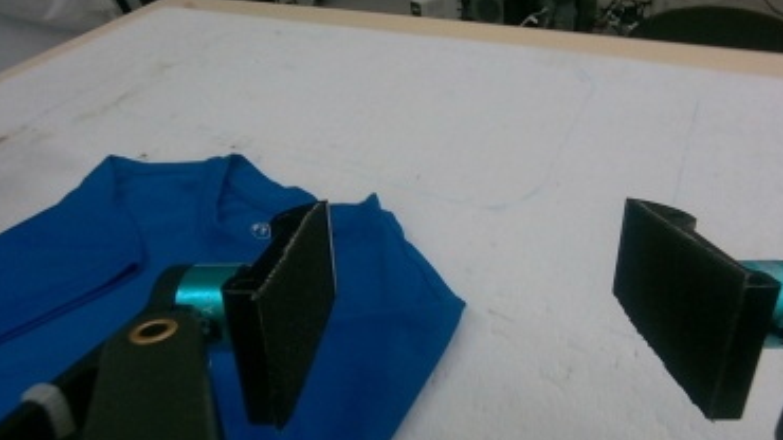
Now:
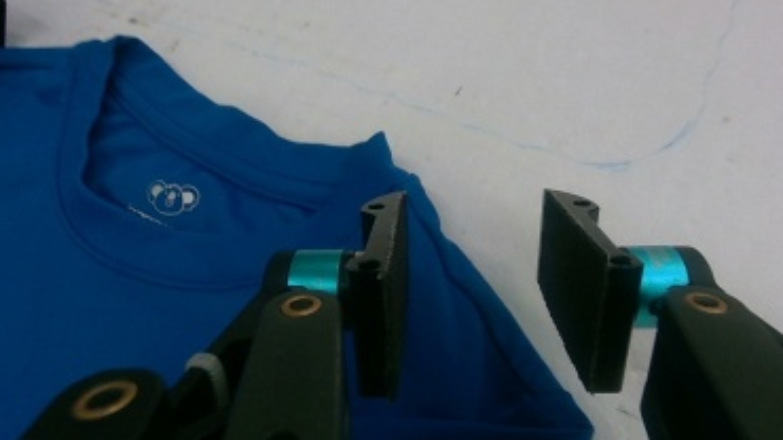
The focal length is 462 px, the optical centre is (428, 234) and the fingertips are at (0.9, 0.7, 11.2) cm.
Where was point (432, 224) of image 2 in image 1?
[399, 233]
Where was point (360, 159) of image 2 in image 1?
[364, 208]
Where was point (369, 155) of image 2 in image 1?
[368, 206]
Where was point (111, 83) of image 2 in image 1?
[226, 178]
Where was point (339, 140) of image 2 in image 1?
[353, 200]
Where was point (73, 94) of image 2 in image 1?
[206, 184]
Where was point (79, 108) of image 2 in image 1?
[209, 191]
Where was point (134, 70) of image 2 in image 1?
[237, 172]
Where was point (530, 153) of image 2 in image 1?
[454, 204]
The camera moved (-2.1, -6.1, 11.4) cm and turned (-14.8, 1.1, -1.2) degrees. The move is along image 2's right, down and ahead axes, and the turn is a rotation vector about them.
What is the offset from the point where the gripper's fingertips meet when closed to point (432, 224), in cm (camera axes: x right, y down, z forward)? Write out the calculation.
In image 1: (399, 233)
Lens distortion: small
With the camera's turn undone = (399, 233) rotated by (14.8, -1.1, 1.2) degrees = (390, 110)
Parallax in y = 110 - 224 = -114 px
Pixels from centre = 110 - 234 = -124 px
Depth = (focal length * move down - pixels from centre * move ahead) / parallax = (462 * (-6.1) - (-124) * 11.4) / (-114) = (-2818.2 - (-1413.6)) / (-114) = -1404.6 / (-114) = 12.3 cm
Right of the camera = (x - centre x) * depth / focal length = (432 - 428) * 12.3 / 462 = 0.1 cm
Down from the camera = (y - centre y) * depth / focal length = (224 - 234) * 12.3 / 462 = -0.3 cm
From the fingertips = (right, down, depth) - fingertips = (0.1, -0.3, 12.3) - (0.9, 0.7, 11.2) = (-0.8, -1.0, 1.1) cm
Is that point where the fingertips would close? maybe
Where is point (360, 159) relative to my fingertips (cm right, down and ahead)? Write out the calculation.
In image 1: (364, 208)
Lens distortion: small
With the camera's turn undone = (364, 208) rotated by (14.8, -1.1, 1.2) degrees = (353, 82)
Parallax in y = 82 - 159 = -77 px
Pixels from centre = 82 - 234 = -152 px
Depth = (focal length * move down - pixels from centre * move ahead) / parallax = (462 * (-6.1) - (-152) * 11.4) / (-77) = (-2818.2 - (-1732.8)) / (-77) = -1085.4 / (-77) = 14.1 cm
Right of the camera = (x - centre x) * depth / focal length = (360 - 428) * 14.1 / 462 = -2.1 cm
Down from the camera = (y - centre y) * depth / focal length = (159 - 234) * 14.1 / 462 = -2.3 cm
From the fingertips = (right, down, depth) - fingertips = (-2.1, -2.3, 14.1) - (0.9, 0.7, 11.2) = (-3.0, -3.0, 2.9) cm
Is that point where the fingertips would close? no
